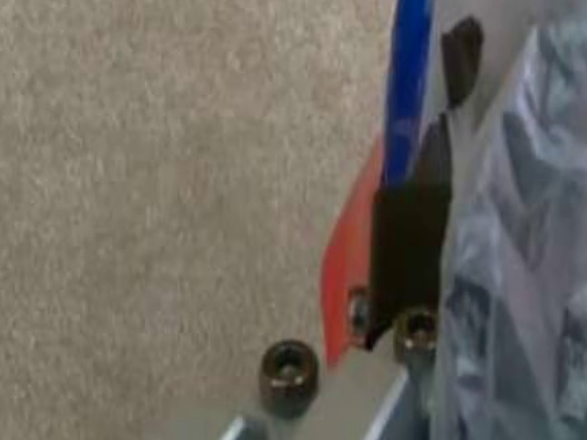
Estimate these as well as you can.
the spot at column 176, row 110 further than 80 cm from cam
no
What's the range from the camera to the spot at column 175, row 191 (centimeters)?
44.6 cm
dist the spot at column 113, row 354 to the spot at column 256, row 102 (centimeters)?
16.2 cm
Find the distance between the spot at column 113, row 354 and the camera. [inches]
16.1 in
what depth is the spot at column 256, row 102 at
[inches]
19.0 in
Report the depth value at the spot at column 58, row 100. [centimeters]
44.0 cm
